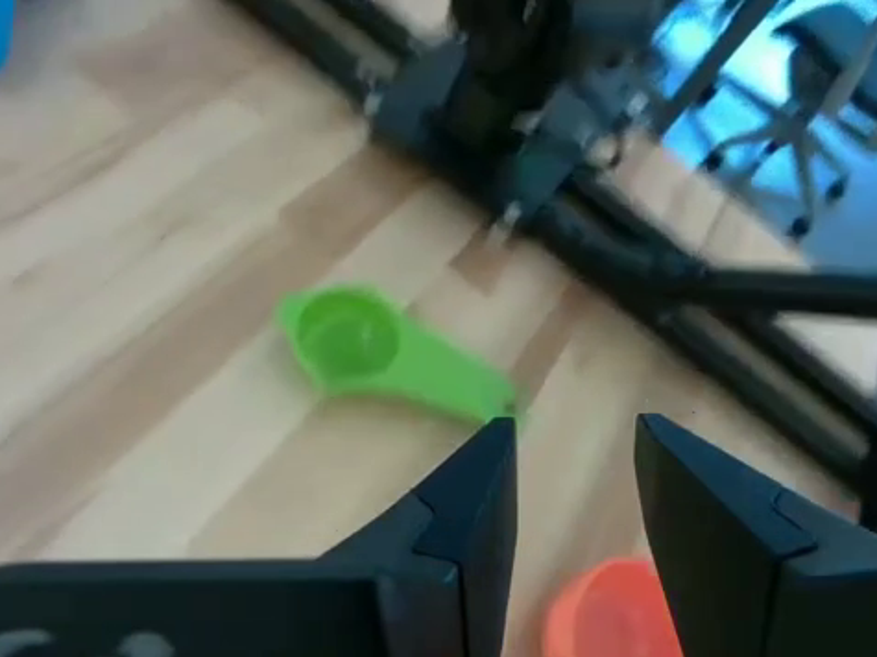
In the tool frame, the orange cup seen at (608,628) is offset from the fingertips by twenty-eight millimetres to the right, one hundred fifty-five millimetres down and one hundred seven millimetres forward.
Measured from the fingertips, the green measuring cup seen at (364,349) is two hundred five millimetres away.
